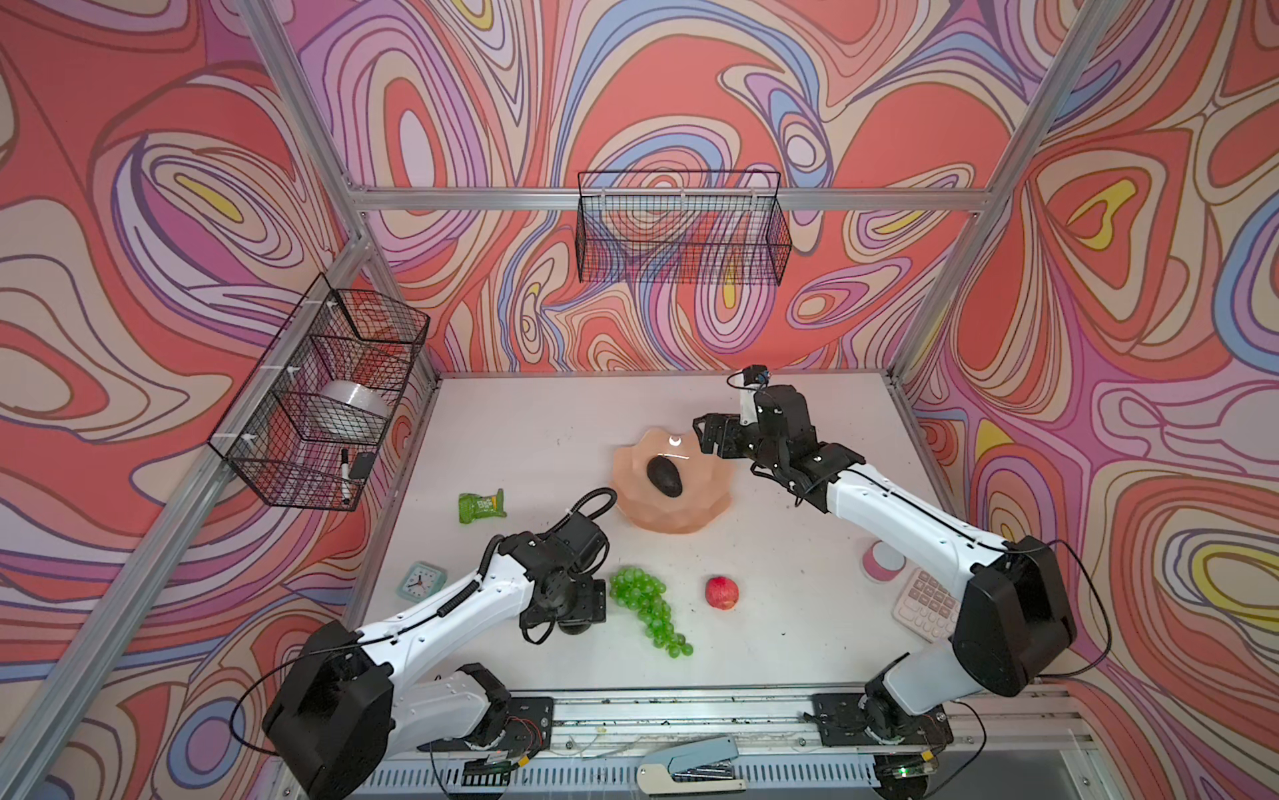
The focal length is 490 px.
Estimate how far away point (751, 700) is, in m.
0.782
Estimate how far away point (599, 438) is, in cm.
110.1
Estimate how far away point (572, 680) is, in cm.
80.6
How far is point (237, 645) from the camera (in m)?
0.667
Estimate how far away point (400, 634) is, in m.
0.452
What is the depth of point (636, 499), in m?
1.004
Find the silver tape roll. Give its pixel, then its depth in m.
(340, 409), 0.708 m
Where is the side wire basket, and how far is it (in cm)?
(312, 419), 72.6 cm
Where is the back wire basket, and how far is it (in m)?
(711, 228), 1.000 m
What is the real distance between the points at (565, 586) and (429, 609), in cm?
18.5
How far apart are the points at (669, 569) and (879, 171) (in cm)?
84.2
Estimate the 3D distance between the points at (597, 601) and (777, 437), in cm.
37.4
